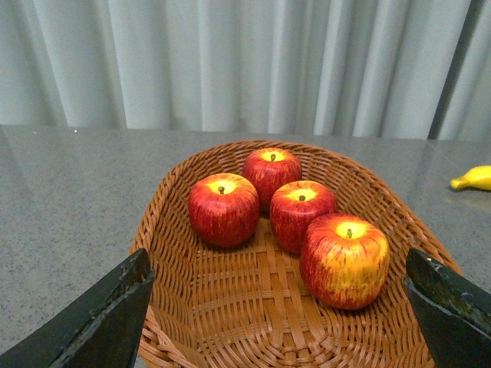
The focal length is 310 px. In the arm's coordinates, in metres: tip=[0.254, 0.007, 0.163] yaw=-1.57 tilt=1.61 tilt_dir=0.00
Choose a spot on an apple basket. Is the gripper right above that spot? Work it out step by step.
Apple basket: pixel (169, 198)
Going straight down, the gripper lands: below the image
Gap right in the image ≈ -0.082 m
Gap up in the image ≈ 0.181 m
Image right, in the arm's axes = (cos(yaw), sin(yaw)) = (cos(-1.57), sin(-1.57)) = (0.001, -1.000)
Image up, in the arm's axes = (-sin(yaw), cos(yaw)) = (1.000, 0.001)
Move = gap right * image right + gap up * image up = -0.082 * (0.001, -1.000) + 0.181 * (1.000, 0.001) = (0.181, 0.082) m
New position = tip + move = (0.254, 0.007) + (0.181, 0.082) = (0.435, 0.089) m
Length of the move = sqrt(0.181^2 + 0.082^2) = 0.199 m
Lined up (within 0.02 m)? 0.199 >= 0.02, so no
